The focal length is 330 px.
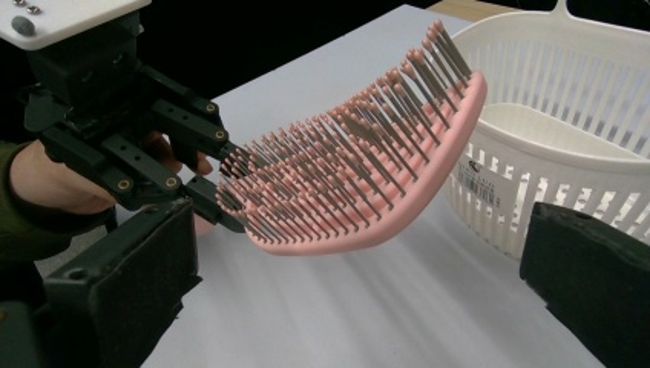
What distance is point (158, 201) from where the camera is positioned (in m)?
0.18

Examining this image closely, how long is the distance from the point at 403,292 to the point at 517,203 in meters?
0.09

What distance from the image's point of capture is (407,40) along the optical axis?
450 millimetres

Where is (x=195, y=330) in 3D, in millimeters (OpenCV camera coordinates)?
(-93, 106, 239)

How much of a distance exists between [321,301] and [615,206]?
6.69 inches

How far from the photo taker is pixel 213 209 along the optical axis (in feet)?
0.57

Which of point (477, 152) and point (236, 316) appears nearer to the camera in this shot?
point (477, 152)

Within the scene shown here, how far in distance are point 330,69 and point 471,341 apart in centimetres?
36.1

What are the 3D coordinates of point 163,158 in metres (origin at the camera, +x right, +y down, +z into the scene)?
(-0.110, -0.017, 0.227)

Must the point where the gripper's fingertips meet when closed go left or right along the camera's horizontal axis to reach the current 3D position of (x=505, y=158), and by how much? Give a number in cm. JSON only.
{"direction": "right", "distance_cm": 7.9}

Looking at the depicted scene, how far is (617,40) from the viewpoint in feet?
0.63

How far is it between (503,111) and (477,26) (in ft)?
0.25

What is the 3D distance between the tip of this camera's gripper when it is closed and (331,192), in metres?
0.008

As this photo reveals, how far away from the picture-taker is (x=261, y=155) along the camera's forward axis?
177 mm

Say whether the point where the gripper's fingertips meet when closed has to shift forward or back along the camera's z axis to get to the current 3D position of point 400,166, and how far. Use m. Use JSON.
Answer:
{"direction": "back", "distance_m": 0.018}

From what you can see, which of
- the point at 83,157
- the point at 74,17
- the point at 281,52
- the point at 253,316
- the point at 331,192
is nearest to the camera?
the point at 331,192

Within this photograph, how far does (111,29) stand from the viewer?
0.16 meters

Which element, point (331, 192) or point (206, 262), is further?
point (206, 262)

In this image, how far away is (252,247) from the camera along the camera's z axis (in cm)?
27.7

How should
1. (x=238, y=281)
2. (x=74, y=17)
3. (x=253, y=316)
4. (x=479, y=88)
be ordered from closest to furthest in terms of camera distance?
(x=479, y=88)
(x=74, y=17)
(x=253, y=316)
(x=238, y=281)

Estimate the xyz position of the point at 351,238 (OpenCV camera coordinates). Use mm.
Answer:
(8, 17, 102)

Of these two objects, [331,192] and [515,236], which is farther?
[515,236]

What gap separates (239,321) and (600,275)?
8.63 inches

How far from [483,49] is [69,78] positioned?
25.5 cm

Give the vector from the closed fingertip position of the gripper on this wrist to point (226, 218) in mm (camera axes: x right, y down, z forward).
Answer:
(-61, 12, 65)

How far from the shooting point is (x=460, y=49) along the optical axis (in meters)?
0.23

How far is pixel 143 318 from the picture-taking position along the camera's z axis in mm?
66
